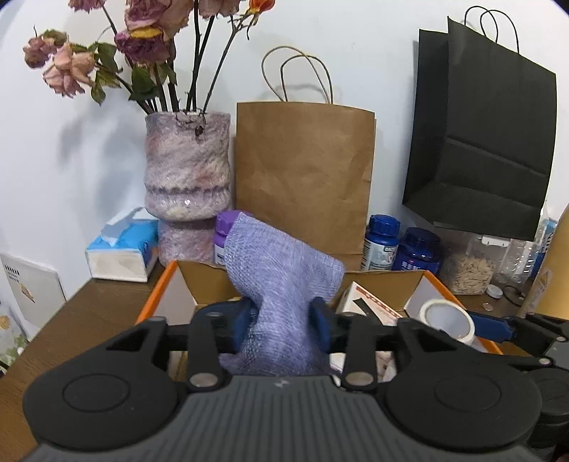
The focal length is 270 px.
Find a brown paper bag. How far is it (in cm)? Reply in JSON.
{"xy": [302, 178], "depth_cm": 36.2}
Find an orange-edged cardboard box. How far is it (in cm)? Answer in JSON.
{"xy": [157, 302], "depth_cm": 22.2}
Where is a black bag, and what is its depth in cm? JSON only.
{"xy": [480, 142], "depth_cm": 28.7}
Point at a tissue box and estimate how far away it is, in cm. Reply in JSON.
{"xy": [123, 249], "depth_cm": 32.9}
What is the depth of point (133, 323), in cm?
27.4
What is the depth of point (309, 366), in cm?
11.5
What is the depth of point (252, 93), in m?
0.383
